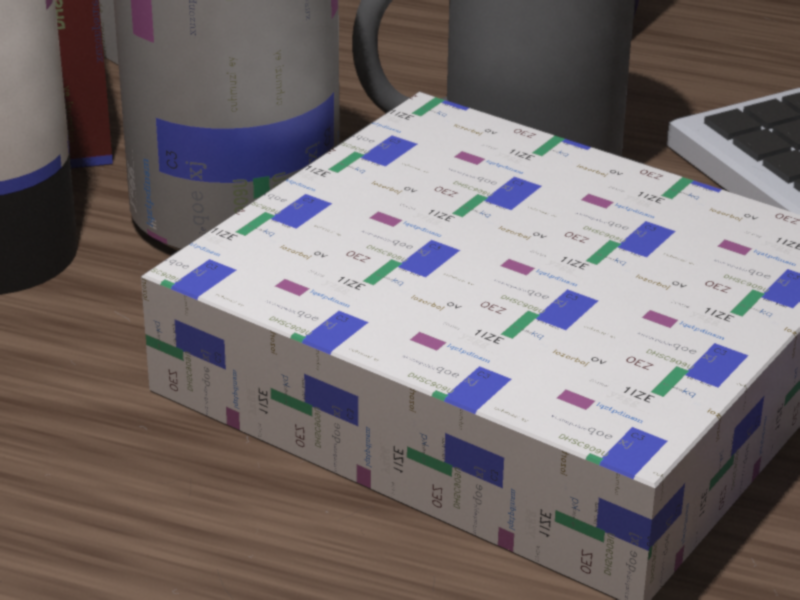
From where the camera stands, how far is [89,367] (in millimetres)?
639

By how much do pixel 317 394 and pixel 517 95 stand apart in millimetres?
177

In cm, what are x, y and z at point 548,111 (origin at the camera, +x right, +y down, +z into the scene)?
(5.5, -7.0, 70.8)

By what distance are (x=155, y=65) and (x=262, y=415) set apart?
5.29 inches

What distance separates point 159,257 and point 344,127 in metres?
0.120

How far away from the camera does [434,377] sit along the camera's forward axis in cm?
55.8

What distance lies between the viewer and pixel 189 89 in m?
0.653

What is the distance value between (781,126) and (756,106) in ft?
0.060

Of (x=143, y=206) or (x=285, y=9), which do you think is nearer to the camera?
(x=285, y=9)

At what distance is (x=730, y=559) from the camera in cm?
56.1

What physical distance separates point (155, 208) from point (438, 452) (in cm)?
17.9

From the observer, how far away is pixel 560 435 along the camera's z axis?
1.757 ft

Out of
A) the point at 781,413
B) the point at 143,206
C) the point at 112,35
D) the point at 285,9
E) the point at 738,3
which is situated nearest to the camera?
the point at 781,413

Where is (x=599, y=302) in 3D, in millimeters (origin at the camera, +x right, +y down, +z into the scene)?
(62, 1, 592)

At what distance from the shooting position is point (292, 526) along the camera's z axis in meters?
0.572

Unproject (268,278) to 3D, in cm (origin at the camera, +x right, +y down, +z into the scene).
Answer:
(-4.1, -0.7, 60.2)

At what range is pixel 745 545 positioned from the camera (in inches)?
22.30

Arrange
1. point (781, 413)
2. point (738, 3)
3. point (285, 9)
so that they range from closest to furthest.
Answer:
point (781, 413), point (285, 9), point (738, 3)

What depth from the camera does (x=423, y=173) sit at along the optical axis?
659 mm

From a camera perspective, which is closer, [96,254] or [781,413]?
[781,413]

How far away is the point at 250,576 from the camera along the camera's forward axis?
553 mm

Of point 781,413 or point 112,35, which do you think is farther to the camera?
point 112,35

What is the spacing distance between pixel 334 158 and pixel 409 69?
0.556 feet
